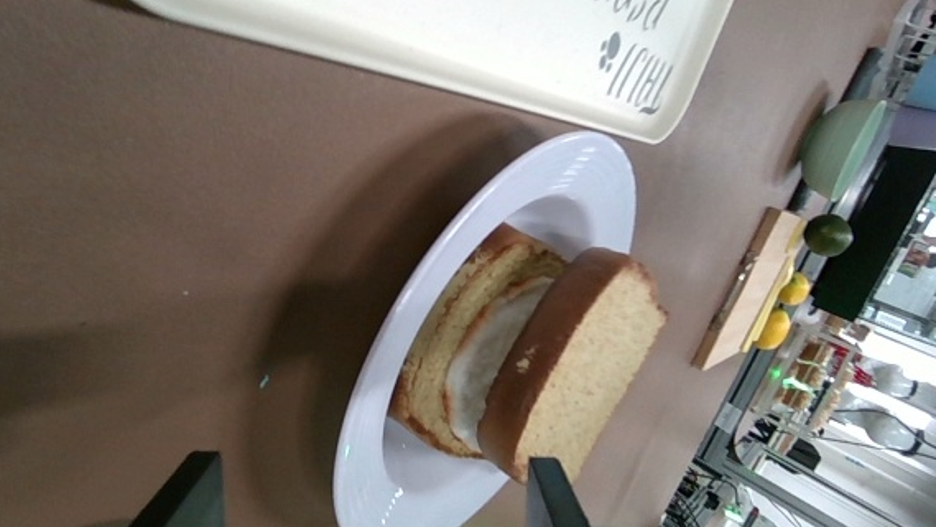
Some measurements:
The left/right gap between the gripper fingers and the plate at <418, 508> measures 0.5 in to the right.
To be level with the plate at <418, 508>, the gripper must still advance 5.4 in.
